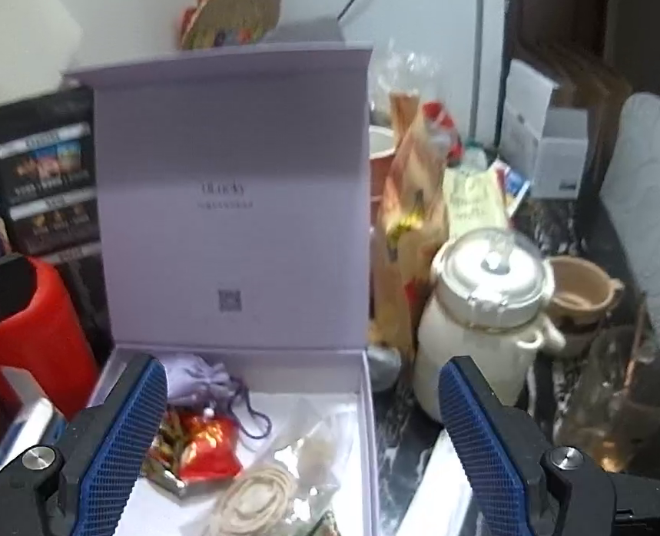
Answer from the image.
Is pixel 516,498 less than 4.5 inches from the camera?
Yep
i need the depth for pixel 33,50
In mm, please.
Depth: 432 millimeters.
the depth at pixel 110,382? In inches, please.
Close to 14.4 inches.
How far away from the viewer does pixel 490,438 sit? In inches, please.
3.5 inches, roughly.
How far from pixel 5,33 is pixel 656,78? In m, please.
About 3.265 meters, straight-line.
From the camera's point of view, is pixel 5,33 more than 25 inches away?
Nope
